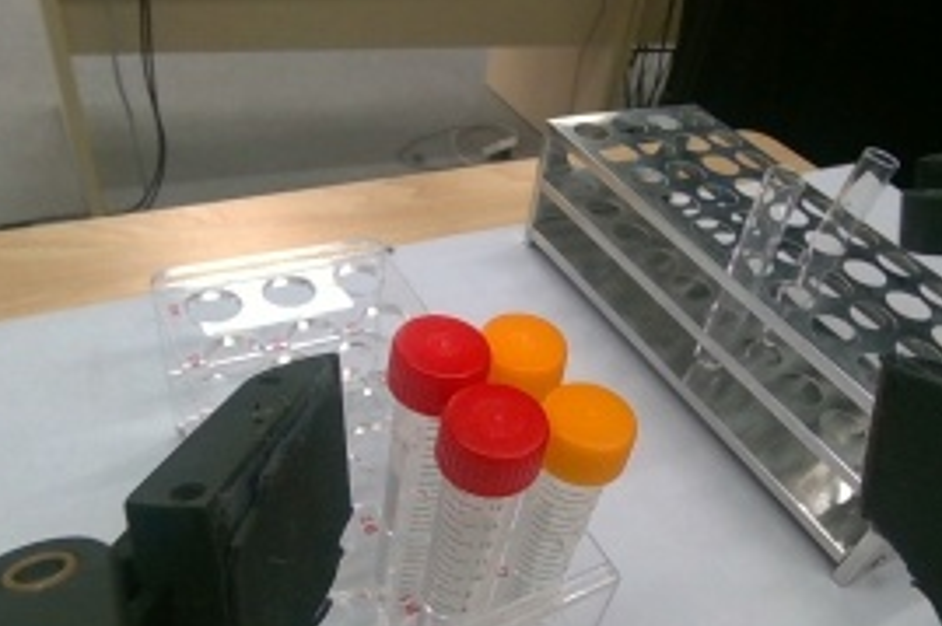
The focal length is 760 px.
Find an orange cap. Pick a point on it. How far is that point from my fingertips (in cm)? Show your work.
Where the fingertips would meet: at (596, 405), depth: about 11.2 cm
Orange cap: at (593, 417), depth: about 15.7 cm
Forward = object depth - fingertip depth = 15.7 - 11.2 = 4.5 cm
Right of the fingertips: about 0.4 cm
Down from the fingertips: about 0.3 cm
Total distance = sqrt(forward^2 + right^2 + down^2) = sqrt(4.5^2 + 0.4^2 + 0.3^2) = 4.5 cm
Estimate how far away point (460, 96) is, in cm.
227.7
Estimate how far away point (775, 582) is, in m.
0.29
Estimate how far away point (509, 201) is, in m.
0.50
